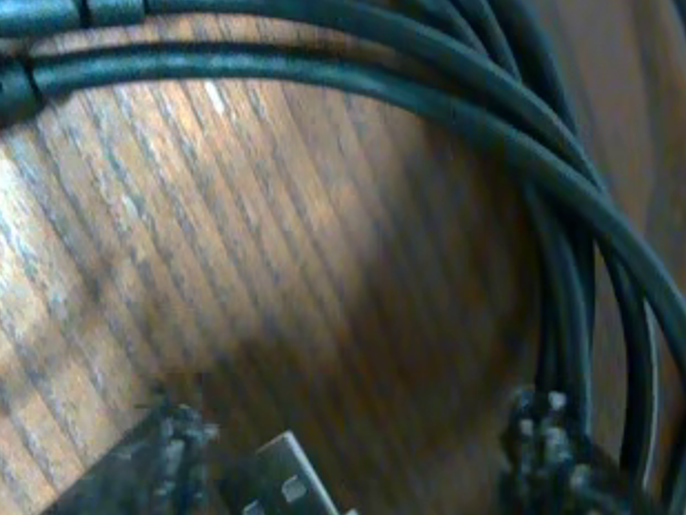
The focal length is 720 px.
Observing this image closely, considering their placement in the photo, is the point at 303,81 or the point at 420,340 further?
the point at 420,340

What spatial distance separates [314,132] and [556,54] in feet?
0.130

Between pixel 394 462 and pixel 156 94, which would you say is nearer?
pixel 156 94

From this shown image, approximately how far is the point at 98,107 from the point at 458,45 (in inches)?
1.79

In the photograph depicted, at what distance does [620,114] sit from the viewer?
0.372 ft

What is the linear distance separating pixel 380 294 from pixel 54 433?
4.8 cm

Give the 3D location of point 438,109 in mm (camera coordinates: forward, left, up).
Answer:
(91, -12, 19)

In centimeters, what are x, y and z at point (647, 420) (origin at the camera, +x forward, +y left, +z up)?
(11.8, -4.9, -2.6)

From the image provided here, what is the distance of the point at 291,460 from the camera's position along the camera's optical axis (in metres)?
0.096

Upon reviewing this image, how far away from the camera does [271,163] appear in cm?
9.7

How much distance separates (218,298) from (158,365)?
12 mm

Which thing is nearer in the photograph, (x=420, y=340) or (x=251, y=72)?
(x=251, y=72)

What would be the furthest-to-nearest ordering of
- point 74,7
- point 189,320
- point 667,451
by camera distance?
point 667,451 → point 189,320 → point 74,7

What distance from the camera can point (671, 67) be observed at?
114 mm

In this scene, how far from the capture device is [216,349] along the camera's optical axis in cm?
10.1

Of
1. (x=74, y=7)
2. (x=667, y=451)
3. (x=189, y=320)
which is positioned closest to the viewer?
(x=74, y=7)

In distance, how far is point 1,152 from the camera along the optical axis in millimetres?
86

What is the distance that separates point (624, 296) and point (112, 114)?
79 mm

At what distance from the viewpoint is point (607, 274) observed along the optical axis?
0.118 m

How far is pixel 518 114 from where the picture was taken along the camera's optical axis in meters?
0.094

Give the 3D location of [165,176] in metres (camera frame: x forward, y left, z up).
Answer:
(0.093, 0.023, 0.011)

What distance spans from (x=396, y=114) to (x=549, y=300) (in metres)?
0.036

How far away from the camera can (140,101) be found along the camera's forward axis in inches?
3.53
